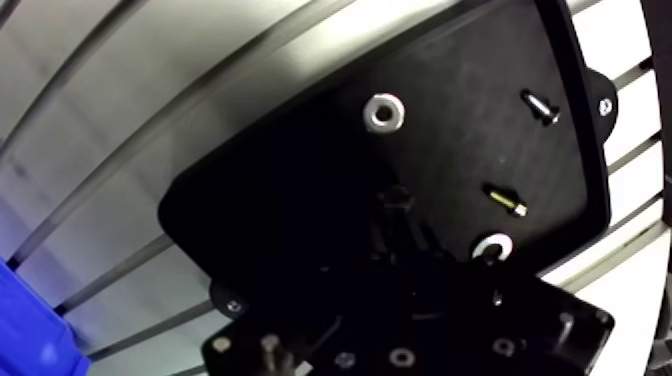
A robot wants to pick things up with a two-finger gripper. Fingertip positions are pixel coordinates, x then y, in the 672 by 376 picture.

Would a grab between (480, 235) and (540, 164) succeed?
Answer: Yes

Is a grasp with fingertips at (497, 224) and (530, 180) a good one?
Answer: Yes

